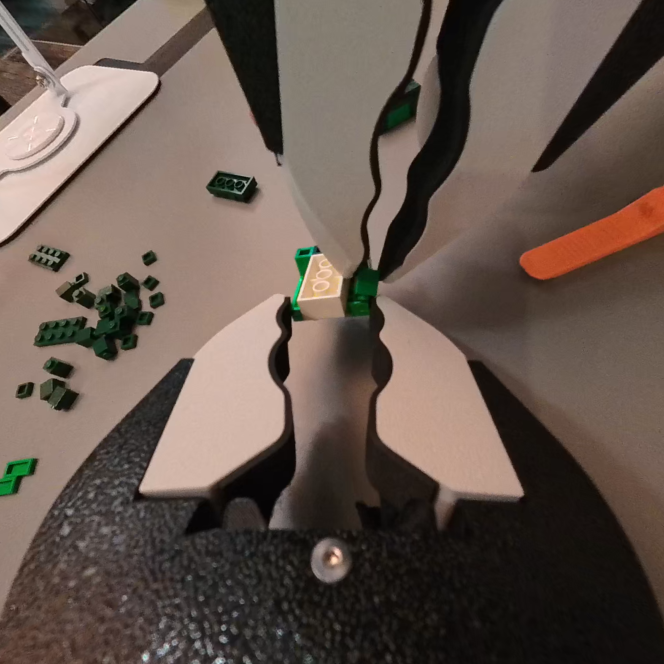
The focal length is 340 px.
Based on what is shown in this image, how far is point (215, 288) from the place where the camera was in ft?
0.653

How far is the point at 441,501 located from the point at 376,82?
0.272ft

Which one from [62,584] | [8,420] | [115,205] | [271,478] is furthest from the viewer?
[115,205]

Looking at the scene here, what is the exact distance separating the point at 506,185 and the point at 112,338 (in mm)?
210

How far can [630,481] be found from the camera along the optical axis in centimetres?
11.9

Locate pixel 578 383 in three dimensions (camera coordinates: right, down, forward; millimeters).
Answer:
(96, 20, 135)

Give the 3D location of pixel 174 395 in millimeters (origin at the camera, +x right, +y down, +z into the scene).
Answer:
(-38, 15, 82)

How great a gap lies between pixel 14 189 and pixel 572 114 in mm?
408

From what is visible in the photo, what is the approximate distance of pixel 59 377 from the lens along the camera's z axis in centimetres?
19.8

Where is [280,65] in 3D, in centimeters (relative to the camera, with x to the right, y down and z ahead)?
(-1.0, -5.2, 6.5)

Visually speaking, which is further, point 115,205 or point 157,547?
point 115,205

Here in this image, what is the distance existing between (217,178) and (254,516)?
231 mm

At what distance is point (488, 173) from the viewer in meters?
0.085

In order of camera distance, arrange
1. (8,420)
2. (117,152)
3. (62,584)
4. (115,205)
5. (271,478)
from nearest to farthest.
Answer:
(62,584) < (271,478) < (8,420) < (115,205) < (117,152)

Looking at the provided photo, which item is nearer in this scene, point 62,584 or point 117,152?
point 62,584

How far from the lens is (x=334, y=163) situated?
0.266 ft

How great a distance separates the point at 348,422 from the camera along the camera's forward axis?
15.0 cm

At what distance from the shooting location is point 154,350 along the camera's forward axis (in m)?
0.190

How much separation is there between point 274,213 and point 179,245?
68 millimetres

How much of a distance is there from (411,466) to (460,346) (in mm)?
96

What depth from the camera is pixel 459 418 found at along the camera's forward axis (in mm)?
78

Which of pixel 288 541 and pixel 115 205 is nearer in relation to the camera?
pixel 288 541

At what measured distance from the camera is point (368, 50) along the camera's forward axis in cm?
6.3
